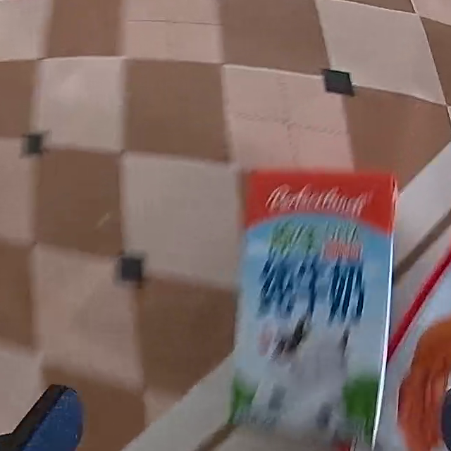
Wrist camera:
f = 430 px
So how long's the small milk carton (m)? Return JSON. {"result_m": 0.087}
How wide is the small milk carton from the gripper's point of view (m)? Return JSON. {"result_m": 0.050}
